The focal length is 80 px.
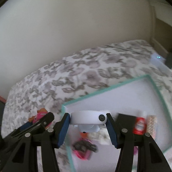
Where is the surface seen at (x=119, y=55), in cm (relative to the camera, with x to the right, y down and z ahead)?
(14.4, -13.7, 31.4)

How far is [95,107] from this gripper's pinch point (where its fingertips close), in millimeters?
108

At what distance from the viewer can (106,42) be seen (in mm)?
411

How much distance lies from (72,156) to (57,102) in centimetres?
19.9

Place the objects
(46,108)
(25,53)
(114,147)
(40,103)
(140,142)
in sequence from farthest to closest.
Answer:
(25,53)
(40,103)
(46,108)
(114,147)
(140,142)

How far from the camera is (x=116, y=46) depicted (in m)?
0.350

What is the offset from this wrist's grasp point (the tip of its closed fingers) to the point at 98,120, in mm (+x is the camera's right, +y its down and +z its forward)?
(14, -3, -28)

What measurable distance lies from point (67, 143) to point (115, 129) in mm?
189

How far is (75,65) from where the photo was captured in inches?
14.43

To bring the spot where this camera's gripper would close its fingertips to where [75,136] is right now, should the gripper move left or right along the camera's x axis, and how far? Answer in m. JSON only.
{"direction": "left", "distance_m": 0.032}

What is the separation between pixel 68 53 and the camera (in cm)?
46.3

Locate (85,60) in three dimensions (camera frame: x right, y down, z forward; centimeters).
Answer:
(-0.1, -11.7, 36.1)

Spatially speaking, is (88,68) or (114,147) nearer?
(114,147)

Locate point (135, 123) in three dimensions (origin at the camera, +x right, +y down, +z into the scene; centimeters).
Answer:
(10.5, 7.6, 13.7)

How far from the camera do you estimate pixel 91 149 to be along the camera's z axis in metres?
0.126

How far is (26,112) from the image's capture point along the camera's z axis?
12.94 inches

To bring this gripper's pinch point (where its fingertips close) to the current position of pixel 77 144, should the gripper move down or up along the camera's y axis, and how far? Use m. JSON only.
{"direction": "down", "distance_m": 0.087}

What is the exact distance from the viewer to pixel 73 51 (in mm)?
454

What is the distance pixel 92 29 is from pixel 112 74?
278 millimetres

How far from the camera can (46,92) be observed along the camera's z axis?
339 millimetres

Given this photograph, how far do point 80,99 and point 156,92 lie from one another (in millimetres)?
234

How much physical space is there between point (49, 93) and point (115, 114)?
0.273m

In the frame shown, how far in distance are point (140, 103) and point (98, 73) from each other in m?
0.173

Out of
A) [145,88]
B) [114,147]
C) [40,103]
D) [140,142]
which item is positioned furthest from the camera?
[40,103]

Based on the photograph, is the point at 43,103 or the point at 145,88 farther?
the point at 43,103

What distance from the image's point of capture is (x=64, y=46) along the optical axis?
42.9cm

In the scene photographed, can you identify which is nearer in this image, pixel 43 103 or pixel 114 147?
pixel 114 147
